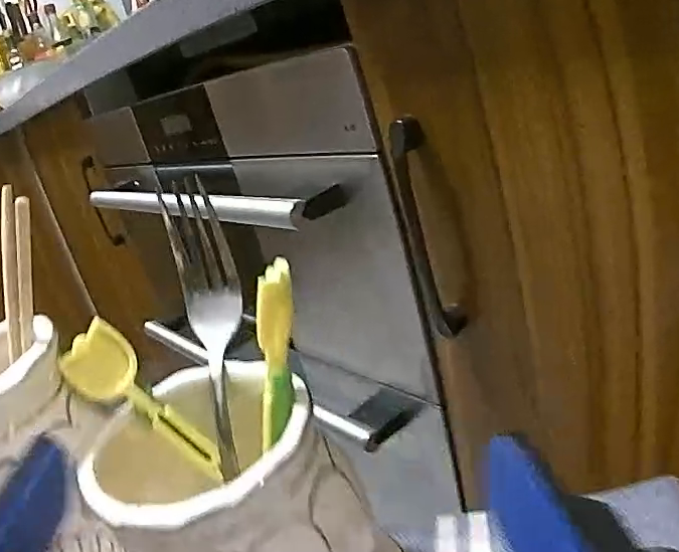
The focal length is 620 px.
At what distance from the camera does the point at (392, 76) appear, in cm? Around 36.7 cm
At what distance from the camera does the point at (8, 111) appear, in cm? Around 104.1 cm
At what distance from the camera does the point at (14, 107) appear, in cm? Around 101.2 cm
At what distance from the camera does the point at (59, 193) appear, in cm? Around 121.5 cm
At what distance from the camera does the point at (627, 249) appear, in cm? Around 29.7 cm
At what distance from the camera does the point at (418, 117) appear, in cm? Around 36.7 cm
